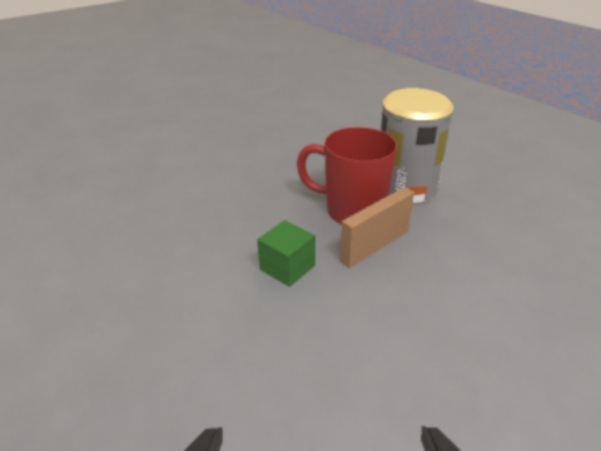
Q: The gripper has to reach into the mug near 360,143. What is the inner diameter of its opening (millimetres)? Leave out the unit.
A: 71
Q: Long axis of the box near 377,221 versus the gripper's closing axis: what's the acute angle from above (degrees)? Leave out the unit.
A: 42
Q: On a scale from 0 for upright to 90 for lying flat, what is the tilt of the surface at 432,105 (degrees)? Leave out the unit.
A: 90
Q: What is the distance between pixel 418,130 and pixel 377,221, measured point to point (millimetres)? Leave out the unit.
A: 108
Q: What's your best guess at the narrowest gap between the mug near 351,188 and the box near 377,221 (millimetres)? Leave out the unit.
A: 16
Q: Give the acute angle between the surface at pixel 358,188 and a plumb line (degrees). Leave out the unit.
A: 3
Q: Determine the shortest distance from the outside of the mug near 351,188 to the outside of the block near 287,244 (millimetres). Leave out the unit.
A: 65
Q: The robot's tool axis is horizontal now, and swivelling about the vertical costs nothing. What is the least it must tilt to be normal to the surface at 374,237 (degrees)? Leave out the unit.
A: 0
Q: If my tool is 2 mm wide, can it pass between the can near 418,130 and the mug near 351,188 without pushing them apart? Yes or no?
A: Yes.
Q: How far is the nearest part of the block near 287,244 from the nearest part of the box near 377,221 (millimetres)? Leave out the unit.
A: 24
